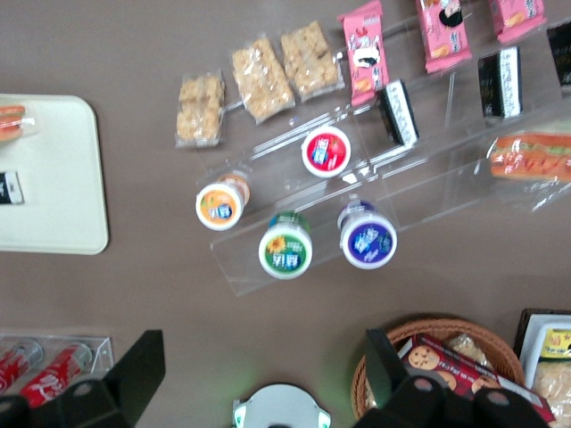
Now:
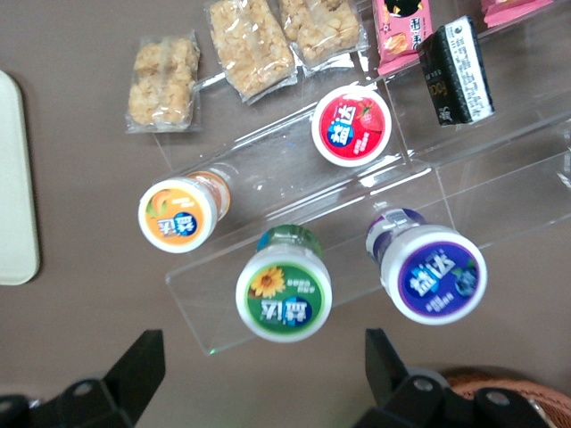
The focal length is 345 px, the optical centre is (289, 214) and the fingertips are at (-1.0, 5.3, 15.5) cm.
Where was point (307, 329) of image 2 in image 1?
[298, 270]
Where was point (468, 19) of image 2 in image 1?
[401, 81]
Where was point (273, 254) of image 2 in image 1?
[279, 229]
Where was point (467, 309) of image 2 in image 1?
[386, 259]
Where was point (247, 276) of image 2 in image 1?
[264, 242]
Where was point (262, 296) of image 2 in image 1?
[273, 252]
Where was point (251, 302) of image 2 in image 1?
[267, 256]
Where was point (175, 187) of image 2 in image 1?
[218, 189]
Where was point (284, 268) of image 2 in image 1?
[285, 237]
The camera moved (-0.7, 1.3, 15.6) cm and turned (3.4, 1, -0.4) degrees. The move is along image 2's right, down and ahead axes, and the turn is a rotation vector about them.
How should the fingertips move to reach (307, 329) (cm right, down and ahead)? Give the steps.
Same point in image 1: (298, 270)
Lens distortion: small
Corrected for the turn = (298, 270) rotated by (-3.4, -1, 0.4) degrees = (292, 291)
Parallax in y = 291 - 329 = -38 px
Pixels from centre = 291 - 214 = 77 px
Depth = (focal length × move down - pixels from centre × move ahead) / parallax = (345 × 1.3 - 77 × 15.6) / (-38) = (448.5 - 1201.2) / (-38) = -752.7 / (-38) = 19.8 cm
Right of the camera = (x - centre x) × depth / focal length = (307 - 289) × 19.8 / 345 = 1.0 cm
Down from the camera = (y - centre y) × depth / focal length = (329 - 214) × 19.8 / 345 = 6.6 cm
From the fingertips = (right, down, depth) - fingertips = (1.0, 6.6, 19.8) - (-1.0, 5.3, 15.5) = (2.0, 1.3, 4.3) cm
Between the fingers? no
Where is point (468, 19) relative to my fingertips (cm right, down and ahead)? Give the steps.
Same point in image 1: (401, 81)
Lens distortion: small
Corrected for the turn = (401, 81) rotated by (-3.4, -1, 0.4) degrees = (393, 105)
Parallax in y = 105 - 19 = 86 px
Pixels from centre = 105 - 214 = -109 px
Depth = (focal length × move down - pixels from centre × move ahead) / parallax = (345 × 1.3 - (-109) × 15.6) / 86 = (448.5 - (-1700.4)) / 86 = 2148.9 / 86 = 25.0 cm
Right of the camera ≈ 13.2 cm
Down from the camera ≈ -14.4 cm
From the fingertips = (right, down, depth) - fingertips = (13.2, -14.4, 25.0) - (-1.0, 5.3, 15.5) = (14.2, -19.7, 9.5) cm
Between the fingers? no
